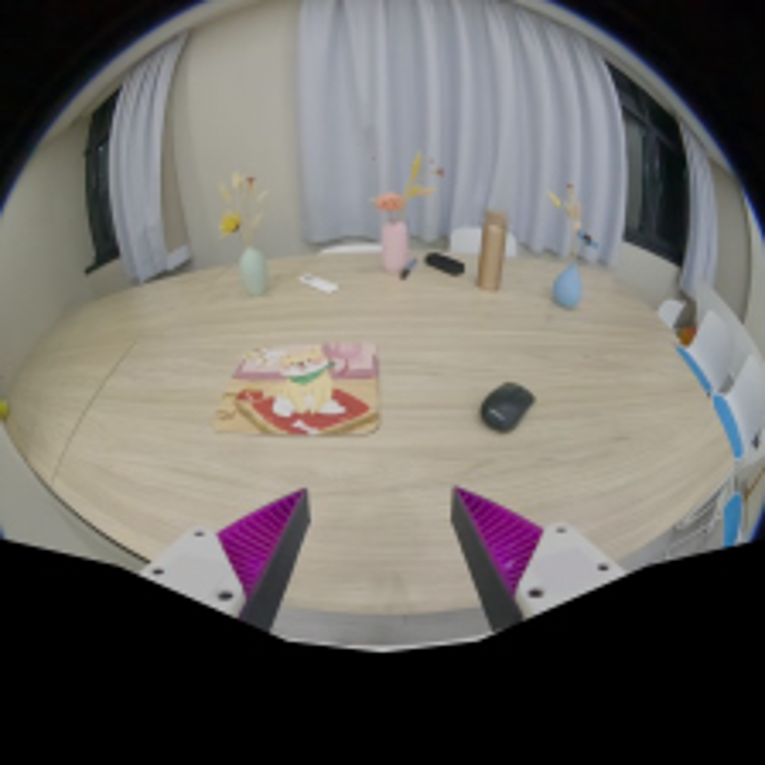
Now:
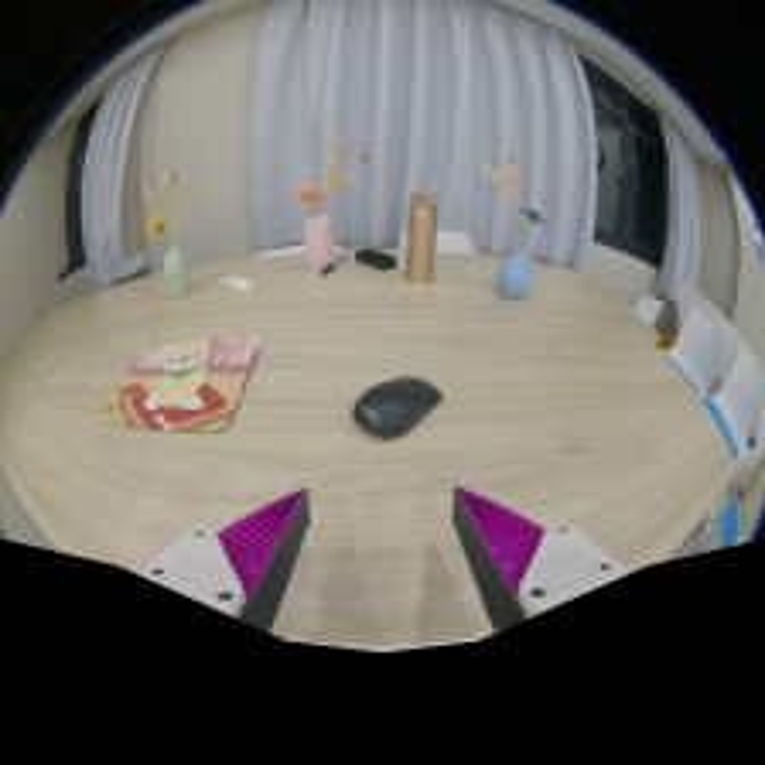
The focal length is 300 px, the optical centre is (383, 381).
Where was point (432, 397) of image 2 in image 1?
[529, 400]
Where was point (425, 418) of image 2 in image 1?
[525, 415]
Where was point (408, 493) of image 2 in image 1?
[525, 471]
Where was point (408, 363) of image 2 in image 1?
[503, 370]
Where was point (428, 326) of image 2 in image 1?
[508, 335]
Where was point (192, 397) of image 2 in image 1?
[329, 403]
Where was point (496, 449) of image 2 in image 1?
[573, 438]
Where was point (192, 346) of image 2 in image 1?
[304, 351]
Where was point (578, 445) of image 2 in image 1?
[623, 436]
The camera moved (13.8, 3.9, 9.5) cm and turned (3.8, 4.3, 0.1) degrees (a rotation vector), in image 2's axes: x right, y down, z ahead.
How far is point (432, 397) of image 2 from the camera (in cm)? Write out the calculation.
In image 1: (529, 400)
Lens distortion: too large to triangulate
Estimated depth: about 33.3 cm
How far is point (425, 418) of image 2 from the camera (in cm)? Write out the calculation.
In image 1: (525, 415)
Lens distortion: too large to triangulate
Estimated depth: about 33.3 cm
